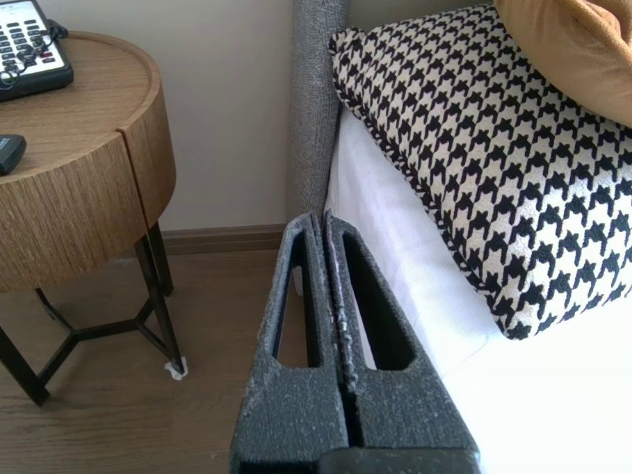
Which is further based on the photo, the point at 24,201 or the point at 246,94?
the point at 246,94

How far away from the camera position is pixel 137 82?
0.54 meters

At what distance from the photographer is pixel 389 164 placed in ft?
1.58

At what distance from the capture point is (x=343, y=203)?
0.55m

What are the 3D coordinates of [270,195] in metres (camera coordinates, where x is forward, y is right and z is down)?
(1.068, -0.111, -0.099)

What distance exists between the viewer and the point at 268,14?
2.283 feet

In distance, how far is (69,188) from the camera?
0.43 metres

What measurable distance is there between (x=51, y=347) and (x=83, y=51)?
72.1 centimetres

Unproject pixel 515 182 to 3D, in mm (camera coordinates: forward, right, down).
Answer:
(345, 145, -40)

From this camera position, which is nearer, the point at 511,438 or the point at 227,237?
the point at 511,438

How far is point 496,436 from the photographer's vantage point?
30.6 cm

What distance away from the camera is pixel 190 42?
711 mm

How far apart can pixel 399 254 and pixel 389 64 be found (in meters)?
0.18

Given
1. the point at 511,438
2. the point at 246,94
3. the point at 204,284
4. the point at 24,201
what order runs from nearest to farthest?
the point at 511,438 < the point at 24,201 < the point at 246,94 < the point at 204,284

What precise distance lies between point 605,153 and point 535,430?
205 millimetres

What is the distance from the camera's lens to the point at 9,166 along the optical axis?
39.5 cm

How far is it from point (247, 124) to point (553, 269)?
64.4cm

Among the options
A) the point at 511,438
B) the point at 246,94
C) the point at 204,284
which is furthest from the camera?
the point at 204,284

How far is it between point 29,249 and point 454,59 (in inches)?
17.52

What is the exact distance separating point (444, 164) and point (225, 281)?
34.28 inches

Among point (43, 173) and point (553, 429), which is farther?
point (43, 173)

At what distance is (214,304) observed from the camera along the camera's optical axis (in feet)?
3.65

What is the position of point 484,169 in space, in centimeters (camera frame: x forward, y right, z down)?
(36.2, 12.9, -5.3)
